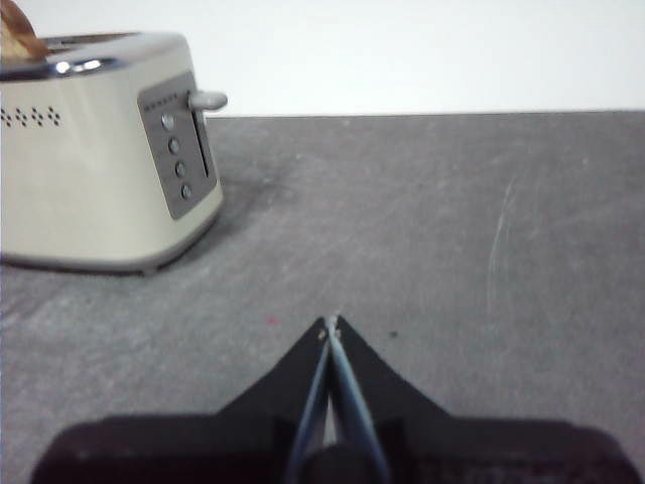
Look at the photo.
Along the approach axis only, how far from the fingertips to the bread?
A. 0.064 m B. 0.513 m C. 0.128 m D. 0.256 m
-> D
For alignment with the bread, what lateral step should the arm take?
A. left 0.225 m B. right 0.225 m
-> A
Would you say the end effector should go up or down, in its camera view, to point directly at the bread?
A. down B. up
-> B
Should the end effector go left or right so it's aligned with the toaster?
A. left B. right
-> A
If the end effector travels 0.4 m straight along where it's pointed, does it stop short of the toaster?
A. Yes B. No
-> B
